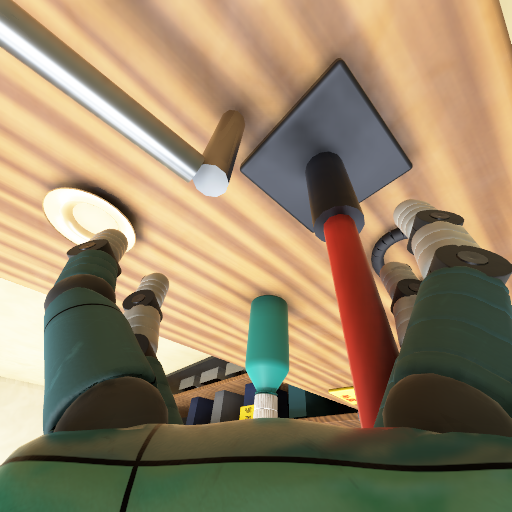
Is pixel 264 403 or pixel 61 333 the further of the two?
pixel 264 403

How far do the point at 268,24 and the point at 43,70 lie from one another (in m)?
0.150

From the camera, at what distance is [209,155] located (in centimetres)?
14.3

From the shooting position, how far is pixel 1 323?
8.880ft

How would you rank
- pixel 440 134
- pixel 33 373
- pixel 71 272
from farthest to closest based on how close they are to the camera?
pixel 33 373, pixel 440 134, pixel 71 272

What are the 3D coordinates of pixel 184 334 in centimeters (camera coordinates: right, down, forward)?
(-17.0, 18.7, 56.5)

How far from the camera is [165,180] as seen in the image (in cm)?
26.8

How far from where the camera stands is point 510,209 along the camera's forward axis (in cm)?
26.5

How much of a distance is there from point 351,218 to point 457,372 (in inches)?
5.40

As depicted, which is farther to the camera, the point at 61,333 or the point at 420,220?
the point at 420,220

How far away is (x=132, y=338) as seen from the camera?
6.0cm

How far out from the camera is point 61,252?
0.374 metres

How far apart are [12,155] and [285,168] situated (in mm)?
296

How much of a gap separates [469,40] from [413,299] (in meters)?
0.201

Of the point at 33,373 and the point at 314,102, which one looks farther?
the point at 33,373

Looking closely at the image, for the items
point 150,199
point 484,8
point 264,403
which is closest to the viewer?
point 484,8

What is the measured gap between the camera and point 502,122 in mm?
205

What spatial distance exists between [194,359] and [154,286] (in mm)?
3367

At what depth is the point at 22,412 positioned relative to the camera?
4.507m

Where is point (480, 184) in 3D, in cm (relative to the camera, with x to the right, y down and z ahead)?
(23.3, -7.4, 24.7)

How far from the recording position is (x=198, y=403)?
2970 mm

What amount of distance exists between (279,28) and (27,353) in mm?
4898

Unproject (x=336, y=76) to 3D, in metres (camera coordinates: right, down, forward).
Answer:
(0.060, -0.134, 0.178)
